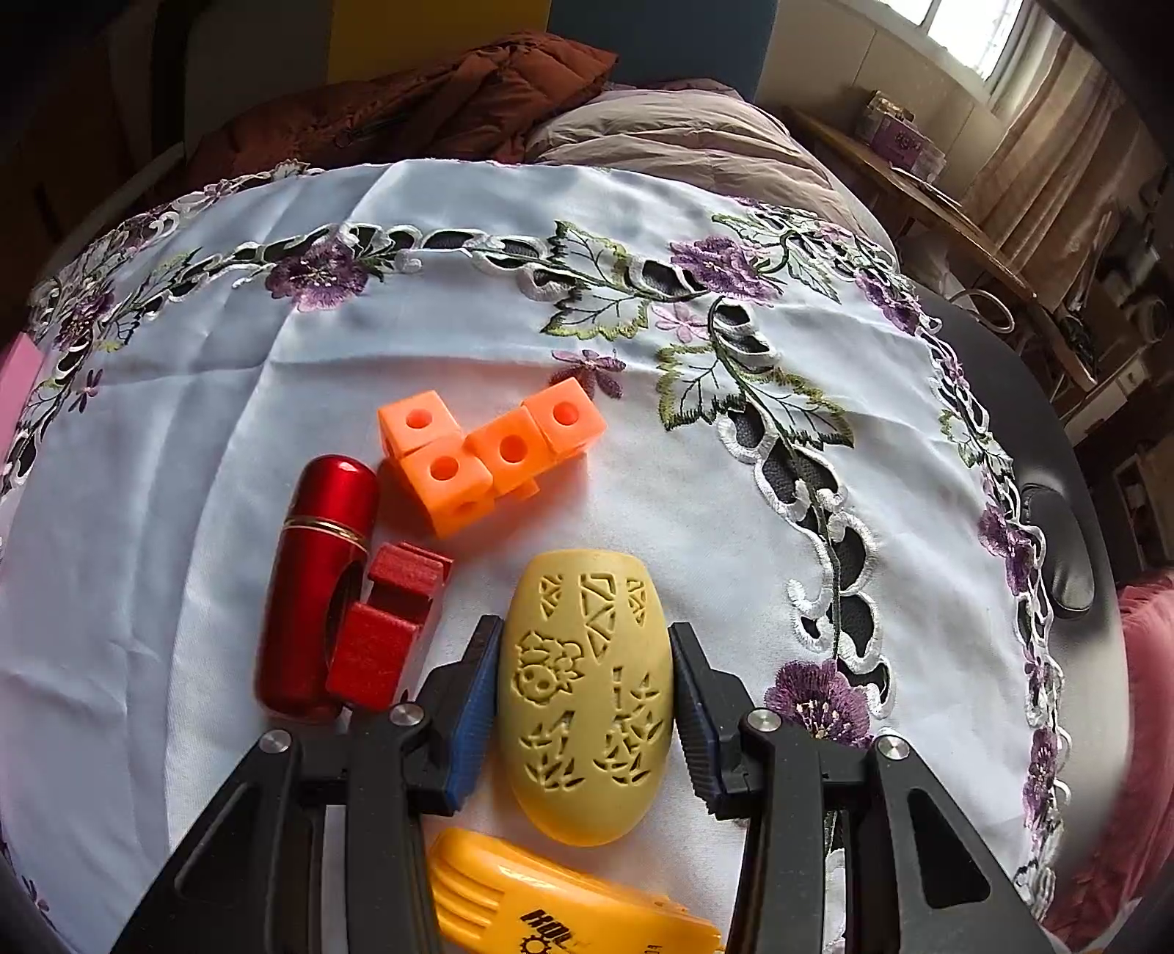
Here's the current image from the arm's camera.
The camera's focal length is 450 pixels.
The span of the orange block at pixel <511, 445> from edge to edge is 0.018 metres.
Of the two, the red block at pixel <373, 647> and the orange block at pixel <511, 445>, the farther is the orange block.
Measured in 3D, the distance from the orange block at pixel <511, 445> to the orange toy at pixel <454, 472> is 0.018 metres.
